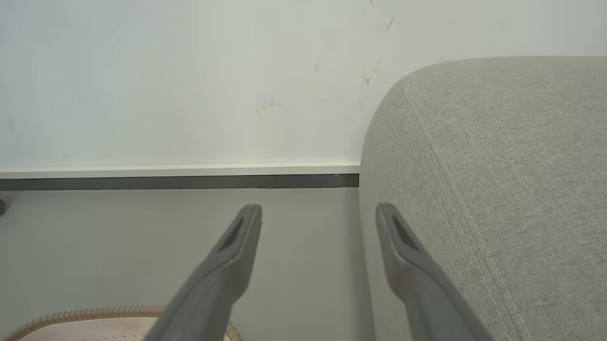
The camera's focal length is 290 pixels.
<question>The spot at pixel column 123, row 204 and the seat at column 541, row 176: which of them is farther from the lens? Reply in plain English.</question>
<answer>The spot at pixel column 123, row 204, it's more distant.</answer>
<question>Which object lies further away from the lens, the spot at pixel column 300, row 321 or the dark baseboard at column 157, row 181? Reply in plain English.</question>
<answer>It would be the dark baseboard at column 157, row 181.</answer>
